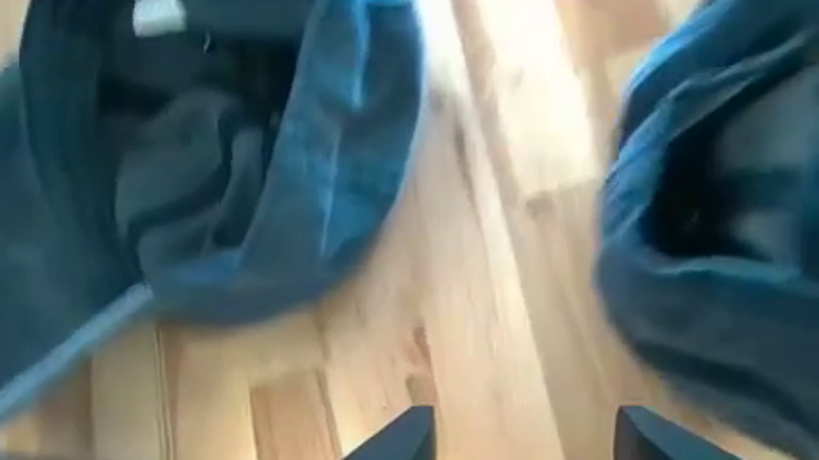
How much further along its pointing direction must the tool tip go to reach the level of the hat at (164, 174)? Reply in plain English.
Along the tool axis, the hat at (164, 174) sits beyond the tool tip by 21.7cm.

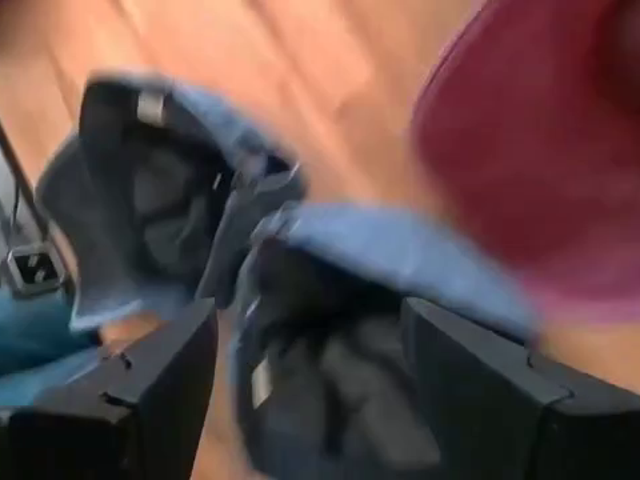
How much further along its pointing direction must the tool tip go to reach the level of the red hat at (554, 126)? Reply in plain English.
Along the tool axis, the red hat at (554, 126) sits beyond the tool tip by 12.8cm.

